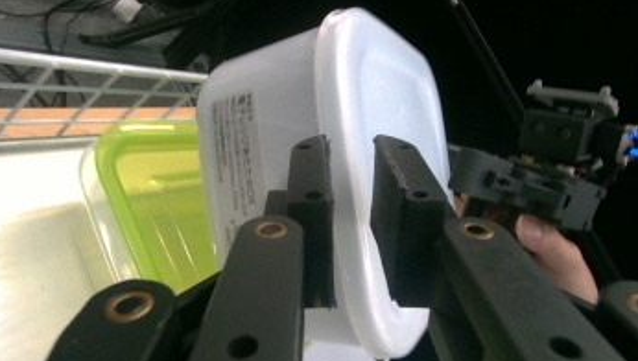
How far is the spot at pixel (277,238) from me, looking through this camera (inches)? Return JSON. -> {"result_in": 3}
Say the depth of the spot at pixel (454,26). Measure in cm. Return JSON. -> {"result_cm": 153}
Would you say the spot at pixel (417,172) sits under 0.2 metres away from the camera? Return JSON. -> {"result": true}
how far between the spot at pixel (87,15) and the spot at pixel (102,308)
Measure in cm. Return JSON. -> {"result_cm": 169}
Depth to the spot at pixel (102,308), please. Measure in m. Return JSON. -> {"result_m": 0.06}
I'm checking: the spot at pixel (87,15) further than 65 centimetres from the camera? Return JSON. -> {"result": true}
